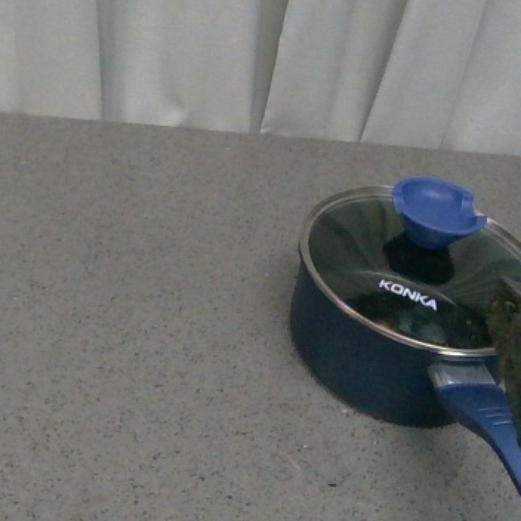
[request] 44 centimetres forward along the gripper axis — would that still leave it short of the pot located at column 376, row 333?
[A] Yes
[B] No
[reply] [B]
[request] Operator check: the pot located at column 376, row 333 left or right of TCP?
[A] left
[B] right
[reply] [B]
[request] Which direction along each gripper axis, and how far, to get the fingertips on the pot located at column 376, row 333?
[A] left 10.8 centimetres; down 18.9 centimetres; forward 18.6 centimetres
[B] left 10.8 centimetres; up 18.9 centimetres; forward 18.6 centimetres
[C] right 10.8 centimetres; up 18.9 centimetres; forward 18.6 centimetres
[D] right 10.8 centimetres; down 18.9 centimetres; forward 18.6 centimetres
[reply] [D]
